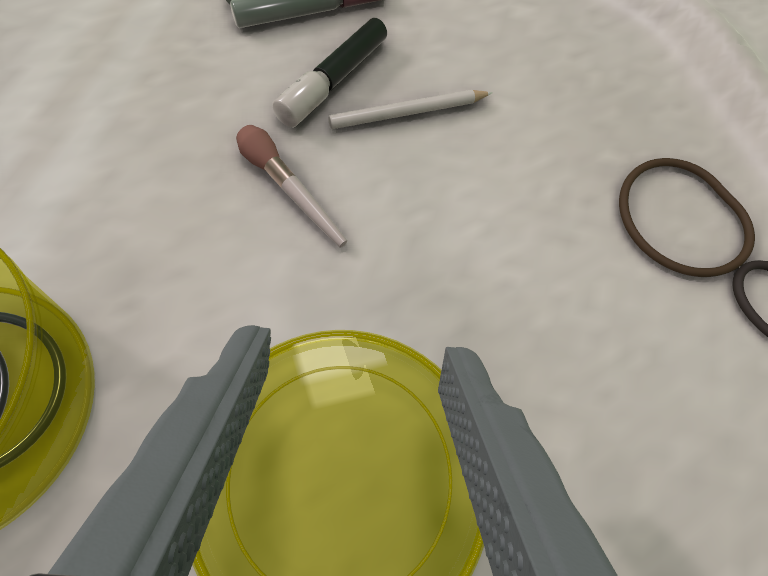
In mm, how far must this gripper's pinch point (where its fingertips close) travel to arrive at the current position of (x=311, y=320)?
70

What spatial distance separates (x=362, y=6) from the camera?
32.5 centimetres

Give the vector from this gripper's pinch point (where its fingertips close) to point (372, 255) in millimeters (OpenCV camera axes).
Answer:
(3, -40, 83)

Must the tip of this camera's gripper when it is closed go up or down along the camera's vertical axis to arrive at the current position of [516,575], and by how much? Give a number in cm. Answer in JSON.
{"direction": "down", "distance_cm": 2.6}

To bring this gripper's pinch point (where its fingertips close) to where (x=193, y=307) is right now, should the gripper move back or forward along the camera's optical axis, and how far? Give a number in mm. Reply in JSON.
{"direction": "forward", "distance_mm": 61}

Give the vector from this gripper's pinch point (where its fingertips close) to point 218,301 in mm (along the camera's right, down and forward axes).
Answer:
(-68, -18, 64)

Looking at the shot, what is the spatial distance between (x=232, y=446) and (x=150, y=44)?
10.82 inches

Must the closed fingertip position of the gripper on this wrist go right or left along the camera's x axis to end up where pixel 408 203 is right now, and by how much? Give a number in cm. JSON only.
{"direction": "right", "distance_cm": 2.2}

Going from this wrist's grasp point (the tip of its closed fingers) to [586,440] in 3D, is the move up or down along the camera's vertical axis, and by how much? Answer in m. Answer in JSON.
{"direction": "down", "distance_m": 0.044}

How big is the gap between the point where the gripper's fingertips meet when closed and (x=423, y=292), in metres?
0.085

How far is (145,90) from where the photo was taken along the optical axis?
28.0cm

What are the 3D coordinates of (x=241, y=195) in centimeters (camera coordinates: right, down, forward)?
(-7.4, -4.8, 25.6)

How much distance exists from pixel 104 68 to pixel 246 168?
10.8cm

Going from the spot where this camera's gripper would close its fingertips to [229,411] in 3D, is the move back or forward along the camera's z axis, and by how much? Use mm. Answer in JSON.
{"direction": "back", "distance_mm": 54}

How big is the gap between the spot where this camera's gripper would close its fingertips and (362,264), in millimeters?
88

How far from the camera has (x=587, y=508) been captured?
210 mm

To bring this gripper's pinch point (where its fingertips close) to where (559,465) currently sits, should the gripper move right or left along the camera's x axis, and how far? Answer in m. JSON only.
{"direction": "right", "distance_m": 0.086}

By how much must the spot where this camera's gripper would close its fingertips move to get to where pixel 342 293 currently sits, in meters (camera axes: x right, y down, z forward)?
(-0.011, -0.021, 0.073)

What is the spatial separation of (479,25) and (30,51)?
27.2 cm

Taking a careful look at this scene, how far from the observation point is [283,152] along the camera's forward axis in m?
0.270
